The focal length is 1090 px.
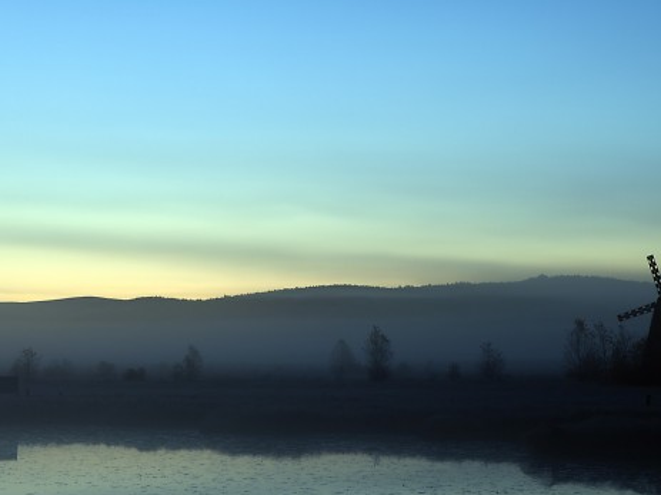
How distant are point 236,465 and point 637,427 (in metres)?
20.1

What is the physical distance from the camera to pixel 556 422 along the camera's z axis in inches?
2317

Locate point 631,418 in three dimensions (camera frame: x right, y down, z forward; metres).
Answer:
(15.53, 8.85, 55.60)

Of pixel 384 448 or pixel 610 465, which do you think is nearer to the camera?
pixel 610 465

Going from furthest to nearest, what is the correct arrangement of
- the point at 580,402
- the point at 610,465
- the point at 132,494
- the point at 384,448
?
the point at 580,402 → the point at 384,448 → the point at 610,465 → the point at 132,494

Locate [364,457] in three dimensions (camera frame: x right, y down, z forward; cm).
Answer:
(157, 962, 4962)

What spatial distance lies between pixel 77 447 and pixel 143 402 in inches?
828

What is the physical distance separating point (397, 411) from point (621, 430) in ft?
58.8

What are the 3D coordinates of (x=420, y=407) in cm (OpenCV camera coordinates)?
(580, 1032, 6983)

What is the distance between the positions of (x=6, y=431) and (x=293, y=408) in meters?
17.9

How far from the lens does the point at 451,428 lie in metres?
60.9

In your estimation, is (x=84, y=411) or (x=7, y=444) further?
(x=84, y=411)

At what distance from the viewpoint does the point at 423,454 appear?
50.8m

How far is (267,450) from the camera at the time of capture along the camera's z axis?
53230mm

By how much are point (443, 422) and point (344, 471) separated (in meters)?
18.9

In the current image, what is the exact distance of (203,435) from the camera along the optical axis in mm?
61418

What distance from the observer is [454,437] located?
58209 millimetres

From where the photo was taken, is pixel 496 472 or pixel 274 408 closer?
pixel 496 472

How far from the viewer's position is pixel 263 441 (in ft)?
189

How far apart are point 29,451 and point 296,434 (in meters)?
15.2

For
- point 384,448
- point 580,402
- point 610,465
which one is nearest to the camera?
point 610,465

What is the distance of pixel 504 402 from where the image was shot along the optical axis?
239ft

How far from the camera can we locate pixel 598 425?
178 ft
